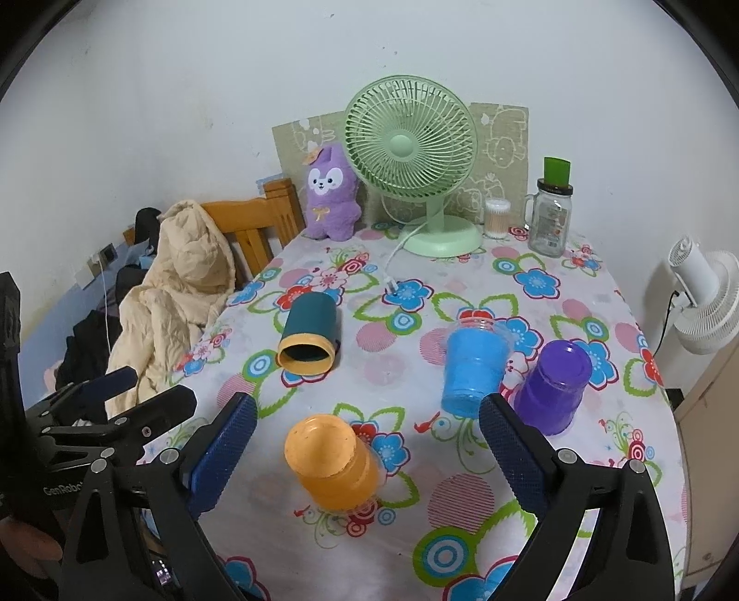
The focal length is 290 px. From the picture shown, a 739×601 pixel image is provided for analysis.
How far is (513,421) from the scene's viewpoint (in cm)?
8.4

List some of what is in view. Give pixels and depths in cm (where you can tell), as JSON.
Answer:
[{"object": "orange plastic cup", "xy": [330, 467], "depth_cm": 17.1}, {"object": "floral-print tablecloth table", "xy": [578, 287], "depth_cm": 38.5}, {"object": "blue plastic cup", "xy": [476, 365], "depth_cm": 24.6}, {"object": "purple plastic cup", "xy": [554, 386], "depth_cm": 19.0}, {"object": "purple plush bunny", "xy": [330, 197], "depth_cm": 57.4}, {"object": "white fan", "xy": [705, 296]}]

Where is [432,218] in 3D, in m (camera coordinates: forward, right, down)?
(0.529, 0.129, -0.193)

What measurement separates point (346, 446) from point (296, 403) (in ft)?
0.48

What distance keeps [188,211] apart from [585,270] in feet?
3.41

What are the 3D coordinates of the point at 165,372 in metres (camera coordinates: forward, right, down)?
(0.439, -0.388, 0.109)

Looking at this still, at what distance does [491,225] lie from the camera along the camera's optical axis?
21.05 inches

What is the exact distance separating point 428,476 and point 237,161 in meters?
0.84

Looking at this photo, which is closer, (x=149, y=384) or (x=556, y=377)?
(x=556, y=377)

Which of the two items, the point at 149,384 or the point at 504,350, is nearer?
the point at 504,350

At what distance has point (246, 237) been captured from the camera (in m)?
0.79

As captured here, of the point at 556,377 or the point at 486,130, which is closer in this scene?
the point at 556,377

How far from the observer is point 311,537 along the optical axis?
0.19 meters

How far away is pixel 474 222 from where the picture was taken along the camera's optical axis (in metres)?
0.62

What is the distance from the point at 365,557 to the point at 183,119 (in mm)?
1054

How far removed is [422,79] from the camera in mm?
292

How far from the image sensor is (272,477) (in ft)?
0.79

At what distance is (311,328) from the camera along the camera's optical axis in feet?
1.06
